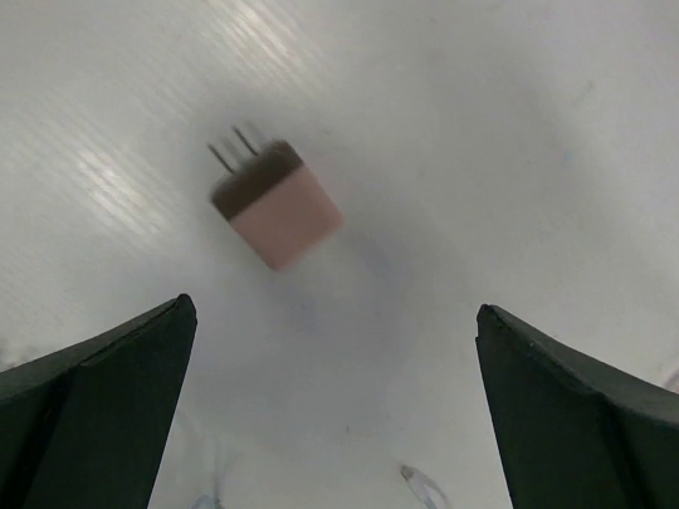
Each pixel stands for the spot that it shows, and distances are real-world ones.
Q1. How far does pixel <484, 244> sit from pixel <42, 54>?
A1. ~220 mm.

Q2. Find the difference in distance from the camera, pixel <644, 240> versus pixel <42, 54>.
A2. ~77 mm.

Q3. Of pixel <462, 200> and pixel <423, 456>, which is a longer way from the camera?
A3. Pixel <423, 456>.

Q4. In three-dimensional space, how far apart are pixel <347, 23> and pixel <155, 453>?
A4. ~186 mm.

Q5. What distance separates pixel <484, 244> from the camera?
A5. ~260 mm.

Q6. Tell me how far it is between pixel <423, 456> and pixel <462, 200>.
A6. ~156 mm.

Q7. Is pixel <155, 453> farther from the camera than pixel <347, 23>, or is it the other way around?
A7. Pixel <347, 23>.

